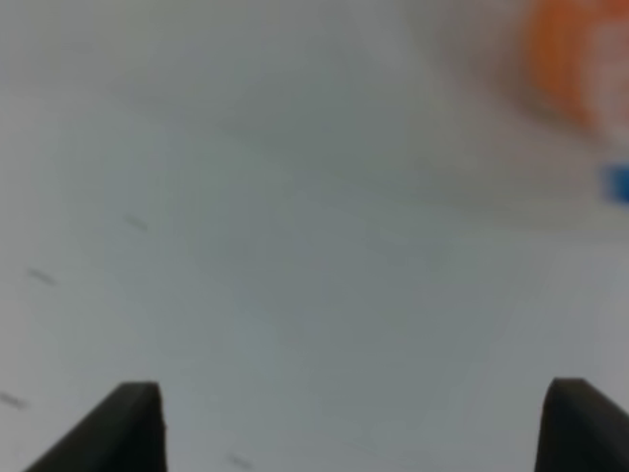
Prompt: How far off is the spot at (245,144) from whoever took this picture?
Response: About 21.8 centimeters

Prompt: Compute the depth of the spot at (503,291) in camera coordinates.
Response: About 23.9 centimeters

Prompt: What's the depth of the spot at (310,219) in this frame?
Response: About 22.2 centimeters

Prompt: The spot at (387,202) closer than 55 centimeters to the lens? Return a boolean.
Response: True

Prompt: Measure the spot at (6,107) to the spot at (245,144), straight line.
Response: About 5.9 centimeters

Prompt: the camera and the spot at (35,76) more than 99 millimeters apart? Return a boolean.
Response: True

